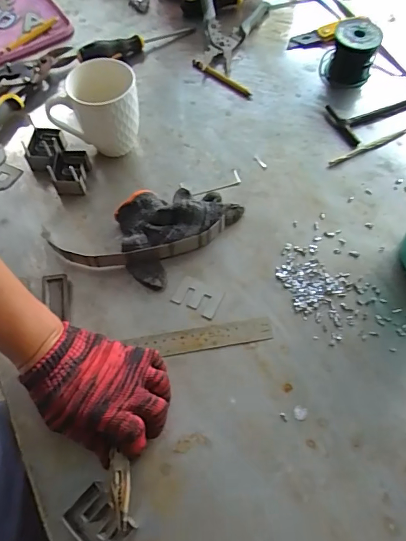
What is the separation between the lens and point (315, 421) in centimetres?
43.2

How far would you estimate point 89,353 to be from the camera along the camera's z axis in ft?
1.385

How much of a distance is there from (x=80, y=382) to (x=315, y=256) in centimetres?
30.7

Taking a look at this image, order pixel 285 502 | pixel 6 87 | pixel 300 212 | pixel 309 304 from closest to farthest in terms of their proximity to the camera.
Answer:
pixel 285 502 < pixel 309 304 < pixel 300 212 < pixel 6 87

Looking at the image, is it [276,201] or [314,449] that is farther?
[276,201]

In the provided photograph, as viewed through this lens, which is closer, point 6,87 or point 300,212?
point 300,212

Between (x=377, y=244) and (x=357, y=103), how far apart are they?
26.2 centimetres

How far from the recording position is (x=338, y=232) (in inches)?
21.15

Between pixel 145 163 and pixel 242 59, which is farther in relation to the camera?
pixel 242 59

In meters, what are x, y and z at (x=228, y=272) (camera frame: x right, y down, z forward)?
(0.030, 0.002, 0.507)

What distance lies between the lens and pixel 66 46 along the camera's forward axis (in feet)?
2.304

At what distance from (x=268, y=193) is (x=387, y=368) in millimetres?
261

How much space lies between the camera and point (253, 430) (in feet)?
1.398

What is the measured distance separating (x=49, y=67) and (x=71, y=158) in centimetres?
20.5

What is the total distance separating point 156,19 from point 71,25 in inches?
5.79

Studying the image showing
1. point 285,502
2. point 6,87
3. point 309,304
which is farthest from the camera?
point 6,87

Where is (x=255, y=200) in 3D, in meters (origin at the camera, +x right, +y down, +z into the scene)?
(0.070, -0.093, 0.567)

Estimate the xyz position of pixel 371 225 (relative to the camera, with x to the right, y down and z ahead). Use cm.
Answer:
(21.5, -5.8, 54.6)

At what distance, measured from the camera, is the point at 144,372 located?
41.7 centimetres

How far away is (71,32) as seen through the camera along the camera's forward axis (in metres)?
0.728

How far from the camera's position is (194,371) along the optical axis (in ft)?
1.492

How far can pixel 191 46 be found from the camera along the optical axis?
27.58 inches

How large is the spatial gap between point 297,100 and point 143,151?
0.256 metres
